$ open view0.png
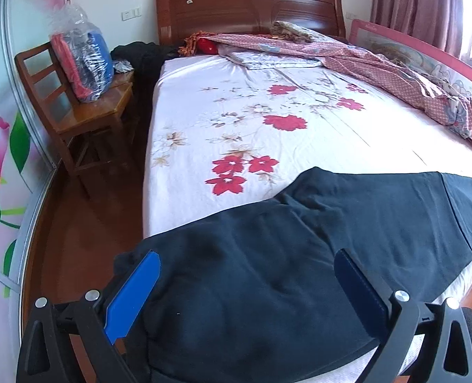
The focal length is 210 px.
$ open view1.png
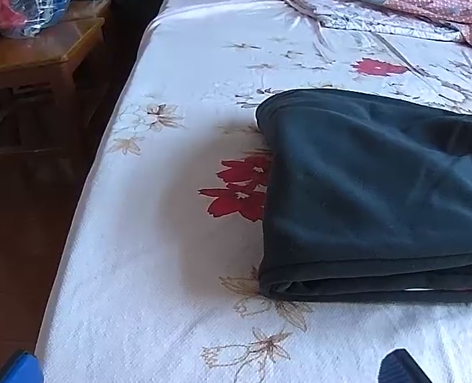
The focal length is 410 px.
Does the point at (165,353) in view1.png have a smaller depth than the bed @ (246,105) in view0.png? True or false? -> True
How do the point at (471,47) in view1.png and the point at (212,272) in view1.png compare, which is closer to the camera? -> point at (212,272) in view1.png
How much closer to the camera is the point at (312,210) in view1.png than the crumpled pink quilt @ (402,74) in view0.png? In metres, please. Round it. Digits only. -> 0.42
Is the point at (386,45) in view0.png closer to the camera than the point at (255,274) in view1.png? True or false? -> False
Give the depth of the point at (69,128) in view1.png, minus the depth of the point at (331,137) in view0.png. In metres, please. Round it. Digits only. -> 0.45
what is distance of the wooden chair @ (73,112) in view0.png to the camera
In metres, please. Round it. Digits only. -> 0.77
